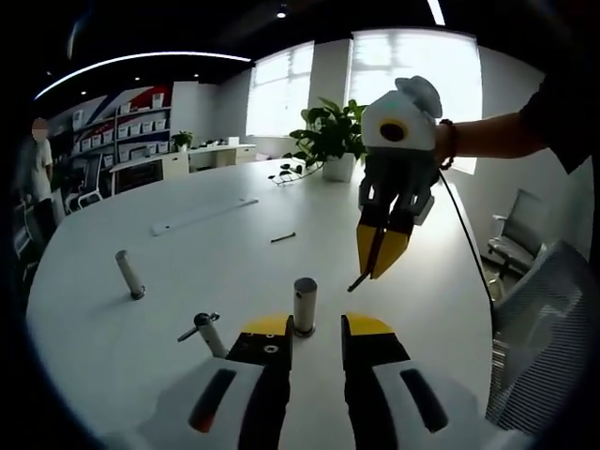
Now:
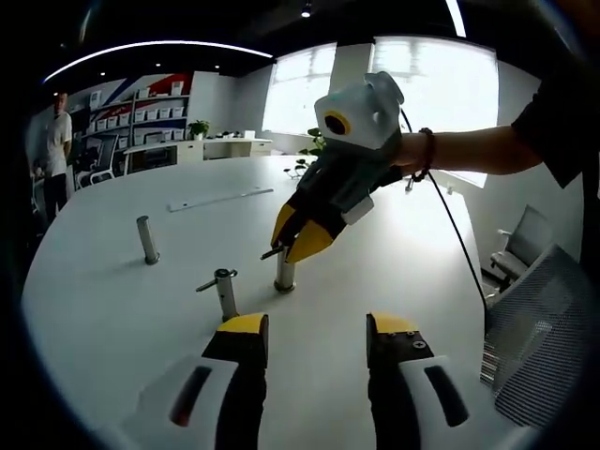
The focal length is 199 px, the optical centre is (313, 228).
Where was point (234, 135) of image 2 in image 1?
[218, 143]
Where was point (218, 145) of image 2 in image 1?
[203, 155]
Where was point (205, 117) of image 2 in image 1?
[188, 127]
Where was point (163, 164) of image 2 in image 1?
[150, 180]
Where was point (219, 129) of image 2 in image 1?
[203, 139]
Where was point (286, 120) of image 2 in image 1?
[268, 123]
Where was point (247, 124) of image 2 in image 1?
[230, 130]
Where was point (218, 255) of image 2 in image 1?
[206, 281]
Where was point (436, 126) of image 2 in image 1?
hidden
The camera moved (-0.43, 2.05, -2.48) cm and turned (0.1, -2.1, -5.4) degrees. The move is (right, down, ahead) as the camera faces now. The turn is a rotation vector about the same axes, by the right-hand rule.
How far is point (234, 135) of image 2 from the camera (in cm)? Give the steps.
Match in image 1: (218, 143)
Lens distortion: too large to triangulate
Depth ≈ 335.5 cm
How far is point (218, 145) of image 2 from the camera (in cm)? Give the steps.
Match in image 1: (203, 155)
Lens distortion: too large to triangulate
Depth ≈ 370.7 cm
